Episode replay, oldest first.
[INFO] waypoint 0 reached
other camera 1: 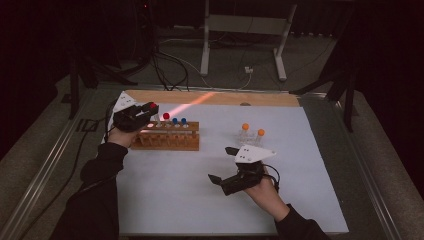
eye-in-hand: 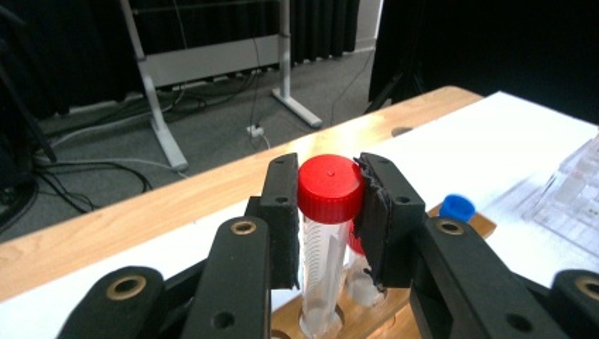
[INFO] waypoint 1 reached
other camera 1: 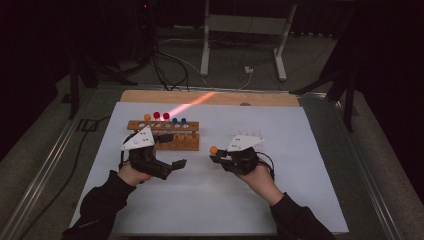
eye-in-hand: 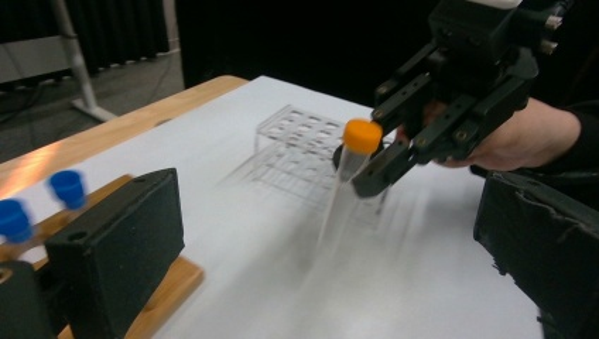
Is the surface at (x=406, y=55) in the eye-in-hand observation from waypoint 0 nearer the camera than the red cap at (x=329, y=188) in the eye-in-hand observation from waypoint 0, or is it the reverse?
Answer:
That would be the red cap at (x=329, y=188) in the eye-in-hand observation from waypoint 0.
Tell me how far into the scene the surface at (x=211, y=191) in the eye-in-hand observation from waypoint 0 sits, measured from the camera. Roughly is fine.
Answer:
Its depth is about 38 cm.
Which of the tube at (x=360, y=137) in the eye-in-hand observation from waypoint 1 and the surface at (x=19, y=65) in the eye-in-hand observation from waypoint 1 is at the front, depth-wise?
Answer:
The tube at (x=360, y=137) in the eye-in-hand observation from waypoint 1, by the look of it.
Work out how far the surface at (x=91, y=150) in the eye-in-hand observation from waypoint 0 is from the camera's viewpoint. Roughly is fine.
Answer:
I'd say 148 cm.
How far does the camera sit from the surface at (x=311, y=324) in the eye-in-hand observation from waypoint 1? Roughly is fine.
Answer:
Its depth is about 24 cm.
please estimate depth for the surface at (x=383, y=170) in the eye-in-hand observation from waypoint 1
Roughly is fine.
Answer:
The camera is 18 cm from the surface at (x=383, y=170) in the eye-in-hand observation from waypoint 1.
